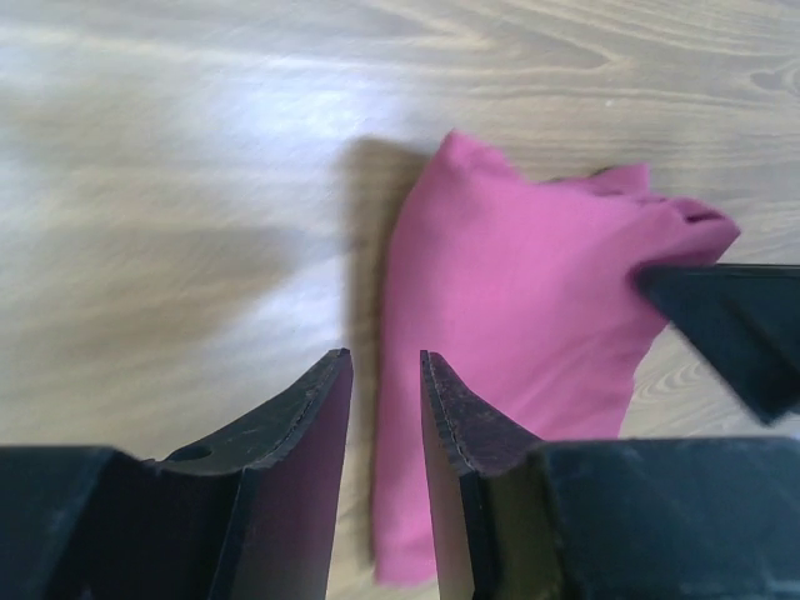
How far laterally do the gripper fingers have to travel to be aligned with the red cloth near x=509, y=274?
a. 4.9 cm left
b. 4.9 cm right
b
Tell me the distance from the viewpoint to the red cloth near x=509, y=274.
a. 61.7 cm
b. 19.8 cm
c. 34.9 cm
b
